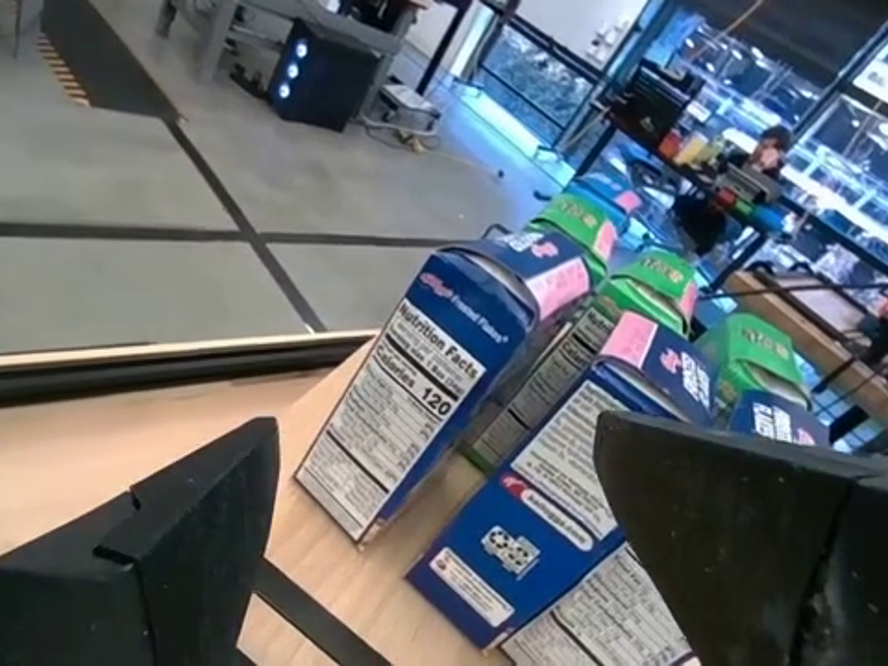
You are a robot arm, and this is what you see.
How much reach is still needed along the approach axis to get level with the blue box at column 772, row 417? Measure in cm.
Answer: 8.1 cm
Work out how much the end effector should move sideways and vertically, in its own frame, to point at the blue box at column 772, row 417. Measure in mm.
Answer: Right: 120 mm, down: 37 mm
